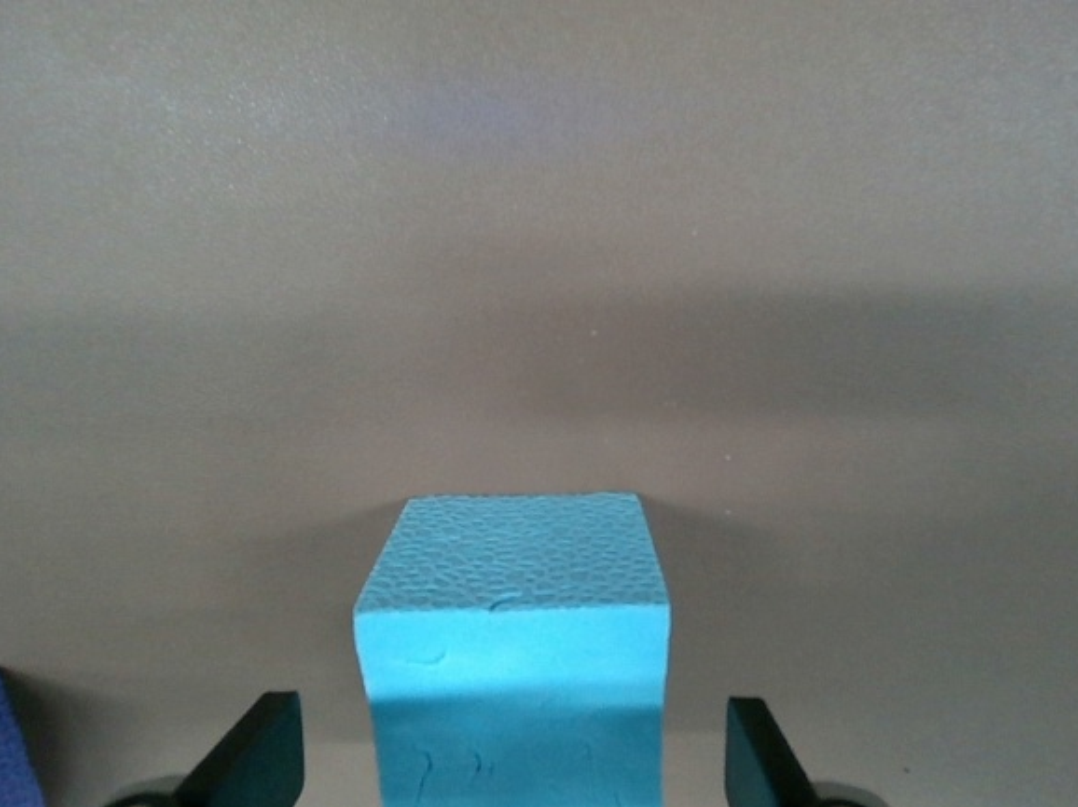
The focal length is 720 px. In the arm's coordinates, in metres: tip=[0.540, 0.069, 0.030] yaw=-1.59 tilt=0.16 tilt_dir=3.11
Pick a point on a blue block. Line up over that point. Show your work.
Blue block: at (515, 614)
Where the gripper would land: (520, 712)
Gap right in the picture ≈ 0.001 m
Gap up in the picture ≈ 0.036 m
Picture right, in the arm's axes = (cos(yaw), sin(yaw)) = (cos(-1.59), sin(-1.59)) = (-0.019, -1.000)
Picture up, in the arm's axes = (-sin(yaw), cos(yaw)) = (1.000, -0.019)
Move = gap right × picture right + gap up × picture up = 0.001 × (-0.019, -1.000) + 0.036 × (1.000, -0.019) = (0.036, -0.002) m
Target = tip + move = (0.540, 0.069) + (0.036, -0.002) = (0.576, 0.067) m
Distance to move = √(0.036² + (-0.002)²) = 0.036 m
Already lined up (within 0.02 m)? 0.036 ≥ 0.02, so no
